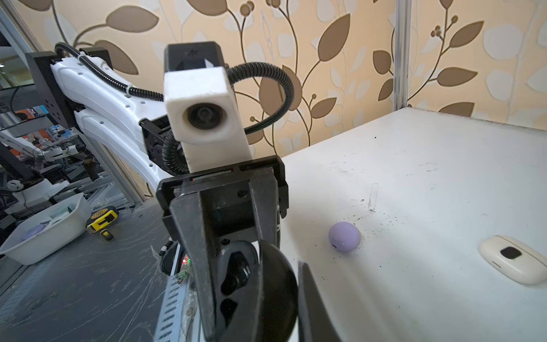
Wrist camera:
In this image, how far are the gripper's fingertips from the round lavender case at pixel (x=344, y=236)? 25.0 cm
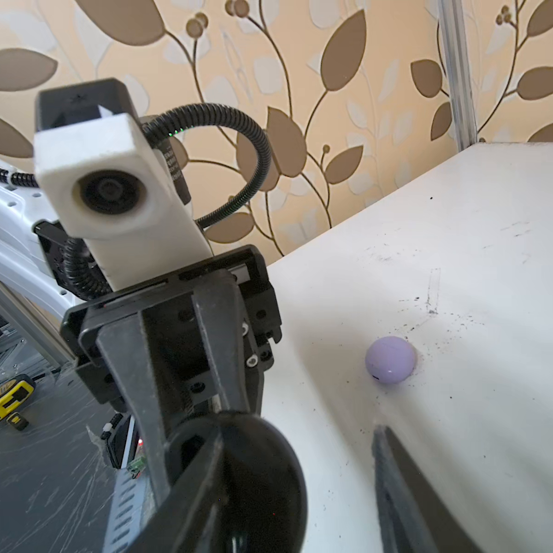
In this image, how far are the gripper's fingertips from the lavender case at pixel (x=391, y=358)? 23.6 cm
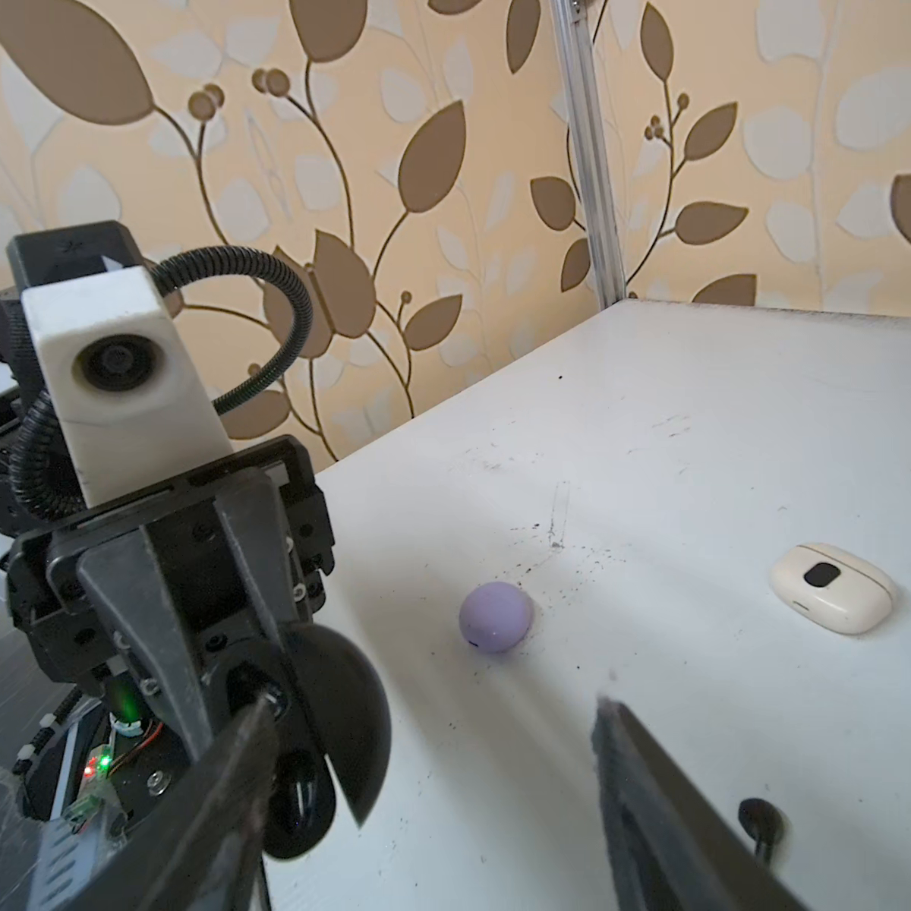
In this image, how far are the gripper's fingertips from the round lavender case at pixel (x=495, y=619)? 25.8 cm
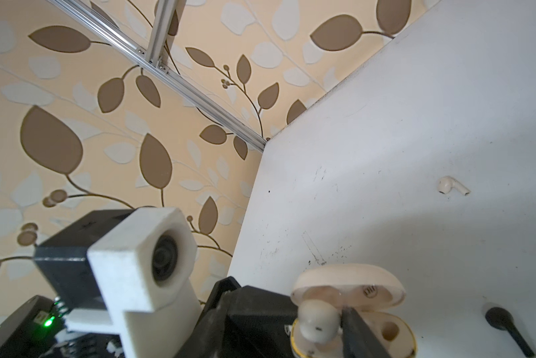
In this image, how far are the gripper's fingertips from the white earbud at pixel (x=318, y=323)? 1.7 cm
